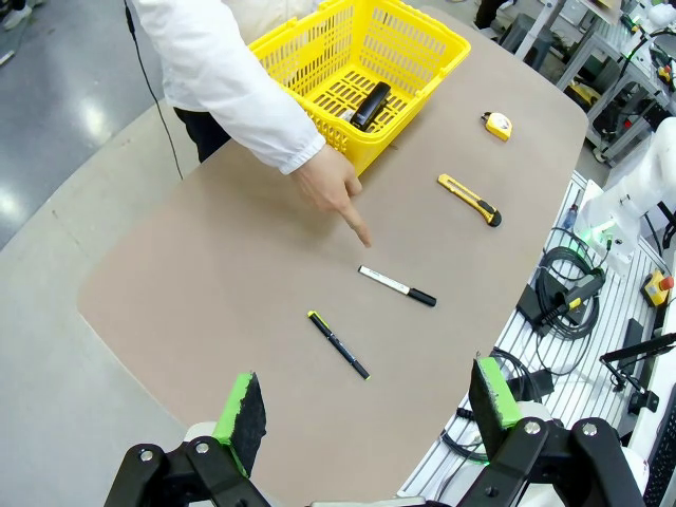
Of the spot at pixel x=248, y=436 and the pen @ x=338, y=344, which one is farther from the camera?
The pen @ x=338, y=344 is deeper.
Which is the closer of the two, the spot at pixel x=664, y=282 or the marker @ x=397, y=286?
Should be the marker @ x=397, y=286.
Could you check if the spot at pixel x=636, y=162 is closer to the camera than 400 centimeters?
Yep.
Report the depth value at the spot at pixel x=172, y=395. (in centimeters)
It's 50.1 centimeters away.
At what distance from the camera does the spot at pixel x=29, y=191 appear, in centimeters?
It's 148.9 centimeters away.
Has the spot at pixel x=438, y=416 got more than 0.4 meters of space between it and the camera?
Yep.
